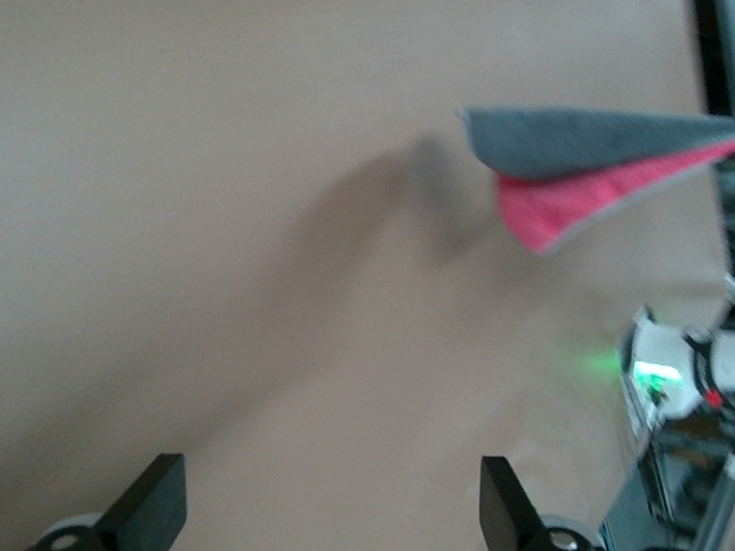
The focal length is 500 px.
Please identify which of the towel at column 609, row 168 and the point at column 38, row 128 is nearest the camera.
Between the towel at column 609, row 168 and the point at column 38, row 128, the one more in the foreground is the point at column 38, row 128.
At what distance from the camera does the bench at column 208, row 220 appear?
The depth of the bench at column 208, row 220 is 47.0 centimetres.
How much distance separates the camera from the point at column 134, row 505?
The camera sees the point at column 134, row 505 at a depth of 13.1 centimetres.
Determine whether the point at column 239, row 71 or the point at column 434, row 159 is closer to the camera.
Between the point at column 239, row 71 and the point at column 434, row 159, the one that comes first in depth is the point at column 239, row 71.
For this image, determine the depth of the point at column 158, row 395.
The range from the camera to the point at column 158, row 395 is 43.9 centimetres.
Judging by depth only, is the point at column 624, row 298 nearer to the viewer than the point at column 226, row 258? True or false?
False.
